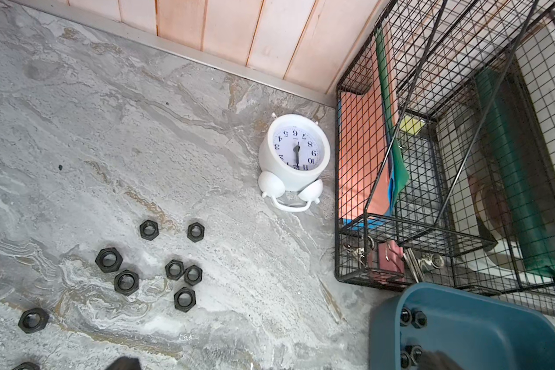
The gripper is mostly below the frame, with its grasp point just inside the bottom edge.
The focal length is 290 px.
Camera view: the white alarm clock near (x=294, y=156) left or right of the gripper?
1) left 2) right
2
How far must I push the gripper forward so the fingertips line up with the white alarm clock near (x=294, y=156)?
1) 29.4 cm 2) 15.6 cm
1
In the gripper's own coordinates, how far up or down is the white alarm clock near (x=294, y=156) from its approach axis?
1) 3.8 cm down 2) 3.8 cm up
1
